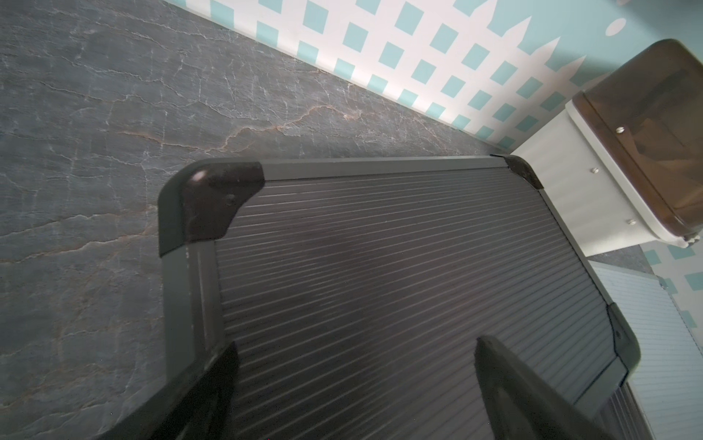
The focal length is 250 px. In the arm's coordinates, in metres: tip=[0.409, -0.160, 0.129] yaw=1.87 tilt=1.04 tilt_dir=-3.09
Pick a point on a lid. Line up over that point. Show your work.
Lid: at (643, 109)
Where the gripper would land: (334, 354)
Error right in the picture ≈ 0.313 m
Error up in the picture ≈ 0.218 m
Picture right, in the arm's axes = (cos(yaw), sin(yaw)) = (cos(1.87), sin(1.87)) = (-0.295, 0.956)
Picture up, in the arm's axes = (-sin(yaw), cos(yaw)) = (-0.956, -0.295)
Move = error right × picture right + error up × picture up = 0.313 × (-0.295, 0.956) + 0.218 × (-0.956, -0.295) = (-0.301, 0.235) m
Target = tip + move = (0.409, -0.160) + (-0.301, 0.235) = (0.108, 0.075) m
Length of the move = √((-0.301)² + 0.235²) = 0.382 m
Lined up already (within 0.02 m)? 0.382 ≥ 0.02, so no
